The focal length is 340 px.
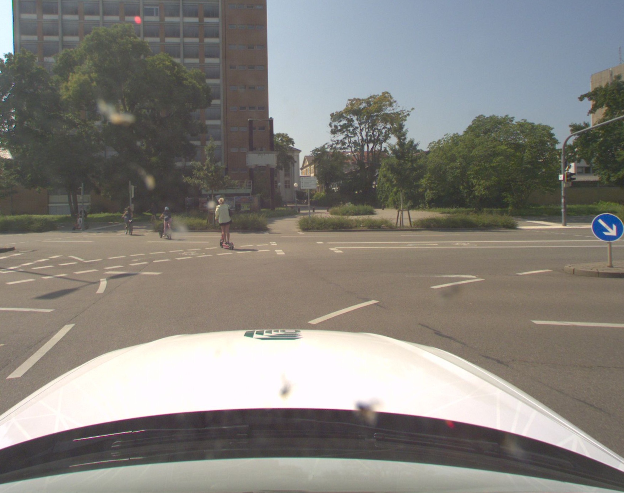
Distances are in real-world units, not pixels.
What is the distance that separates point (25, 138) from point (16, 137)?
2.97ft

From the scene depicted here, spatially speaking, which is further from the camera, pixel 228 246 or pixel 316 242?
pixel 316 242

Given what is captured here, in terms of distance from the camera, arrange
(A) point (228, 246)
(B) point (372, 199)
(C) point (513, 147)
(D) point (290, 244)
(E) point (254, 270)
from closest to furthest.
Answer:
1. (E) point (254, 270)
2. (A) point (228, 246)
3. (D) point (290, 244)
4. (C) point (513, 147)
5. (B) point (372, 199)

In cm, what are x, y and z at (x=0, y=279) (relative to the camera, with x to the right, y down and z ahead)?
(-710, 78, 717)

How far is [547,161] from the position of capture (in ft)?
81.2

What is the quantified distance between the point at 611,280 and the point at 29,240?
22787 mm

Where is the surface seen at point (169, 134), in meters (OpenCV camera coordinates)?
(-14.60, -11.18, 32.60)

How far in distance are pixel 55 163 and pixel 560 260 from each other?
3293 cm

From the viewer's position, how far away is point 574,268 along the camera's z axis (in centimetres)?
819

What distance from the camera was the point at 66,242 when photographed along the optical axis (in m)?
15.6

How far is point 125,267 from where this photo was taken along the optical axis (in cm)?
874

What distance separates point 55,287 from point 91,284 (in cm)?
66

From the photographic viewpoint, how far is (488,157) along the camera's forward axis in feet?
83.5

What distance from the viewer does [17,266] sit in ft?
29.3

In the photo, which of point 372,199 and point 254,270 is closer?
point 254,270

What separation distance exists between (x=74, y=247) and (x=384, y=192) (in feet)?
123

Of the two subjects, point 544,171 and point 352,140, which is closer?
point 544,171

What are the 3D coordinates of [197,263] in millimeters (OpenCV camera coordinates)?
(-3209, 456, 9347)

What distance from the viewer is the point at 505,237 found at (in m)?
16.7

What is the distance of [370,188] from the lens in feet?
176

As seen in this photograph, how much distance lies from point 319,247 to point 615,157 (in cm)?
3438

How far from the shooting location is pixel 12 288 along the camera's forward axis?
6219 mm

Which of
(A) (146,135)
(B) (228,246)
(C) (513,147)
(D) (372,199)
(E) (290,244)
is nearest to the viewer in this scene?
(B) (228,246)
